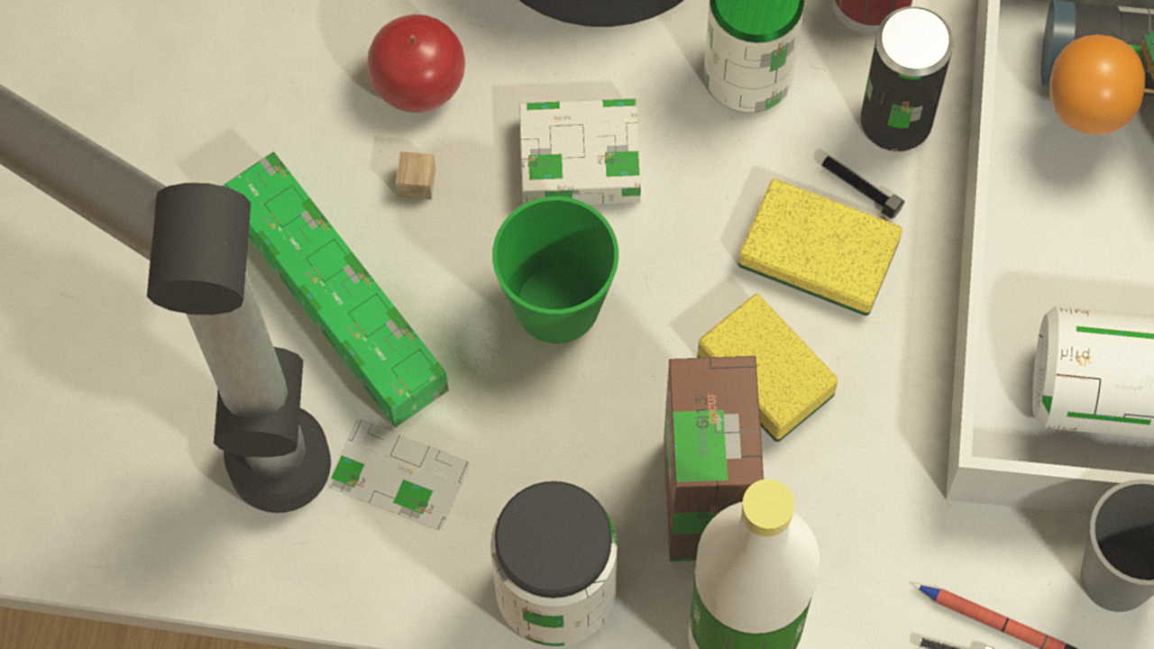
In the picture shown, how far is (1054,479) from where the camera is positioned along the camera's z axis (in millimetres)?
1898

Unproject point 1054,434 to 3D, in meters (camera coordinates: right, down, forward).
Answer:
(0.333, 0.077, 1.979)

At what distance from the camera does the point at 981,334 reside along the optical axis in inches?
78.95

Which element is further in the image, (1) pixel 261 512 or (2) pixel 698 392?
(1) pixel 261 512

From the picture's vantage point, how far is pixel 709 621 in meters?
1.80

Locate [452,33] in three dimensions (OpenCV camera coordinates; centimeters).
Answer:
(-9.0, -20.9, 204.0)

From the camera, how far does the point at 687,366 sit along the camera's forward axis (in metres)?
1.82

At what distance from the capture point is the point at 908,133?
202.6 centimetres

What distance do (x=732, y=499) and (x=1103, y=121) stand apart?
0.40 meters

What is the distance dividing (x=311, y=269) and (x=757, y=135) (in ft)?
1.12

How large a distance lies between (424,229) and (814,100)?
0.988ft

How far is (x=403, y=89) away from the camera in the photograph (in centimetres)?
202.4

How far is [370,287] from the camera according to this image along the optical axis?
6.504 feet

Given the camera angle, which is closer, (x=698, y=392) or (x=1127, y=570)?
(x=698, y=392)

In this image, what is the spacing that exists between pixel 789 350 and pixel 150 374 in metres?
0.45

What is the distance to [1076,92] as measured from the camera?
1.97 meters
